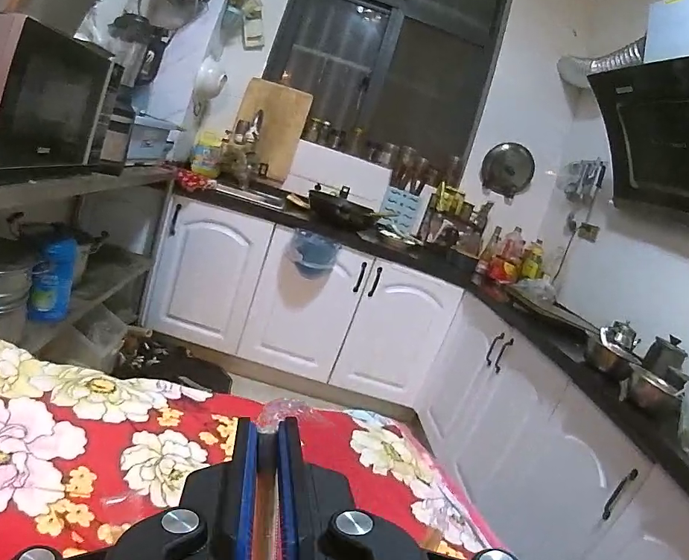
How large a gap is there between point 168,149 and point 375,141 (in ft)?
3.565

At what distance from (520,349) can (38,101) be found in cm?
142.1

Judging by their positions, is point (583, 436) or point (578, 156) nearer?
point (583, 436)

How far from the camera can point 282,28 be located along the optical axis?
214.9 cm

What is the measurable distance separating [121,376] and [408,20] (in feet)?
7.402

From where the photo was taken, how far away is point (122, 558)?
5.8 centimetres

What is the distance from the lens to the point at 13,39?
0.489m

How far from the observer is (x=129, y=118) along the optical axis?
1.074 meters

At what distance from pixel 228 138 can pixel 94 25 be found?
3.058ft

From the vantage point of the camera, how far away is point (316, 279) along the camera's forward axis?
5.931ft

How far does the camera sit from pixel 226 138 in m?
2.090

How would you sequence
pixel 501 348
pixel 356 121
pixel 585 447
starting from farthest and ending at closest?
1. pixel 356 121
2. pixel 501 348
3. pixel 585 447

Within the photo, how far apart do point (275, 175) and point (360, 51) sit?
867 mm

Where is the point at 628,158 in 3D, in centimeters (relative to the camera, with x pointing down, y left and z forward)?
(-51.5, -118.7, 158.9)

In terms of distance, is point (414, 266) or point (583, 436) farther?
point (414, 266)

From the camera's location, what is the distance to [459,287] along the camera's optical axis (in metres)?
1.887

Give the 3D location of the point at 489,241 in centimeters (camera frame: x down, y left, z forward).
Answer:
(-20.4, -74.9, 227.9)

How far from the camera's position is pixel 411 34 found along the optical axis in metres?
2.254

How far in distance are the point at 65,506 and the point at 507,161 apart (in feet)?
7.856

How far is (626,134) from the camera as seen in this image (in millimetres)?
1548

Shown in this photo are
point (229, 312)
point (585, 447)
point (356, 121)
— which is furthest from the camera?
point (356, 121)

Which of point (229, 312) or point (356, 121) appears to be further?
point (356, 121)

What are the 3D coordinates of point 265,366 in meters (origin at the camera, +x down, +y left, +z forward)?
(0.364, 0.332, 1.908)
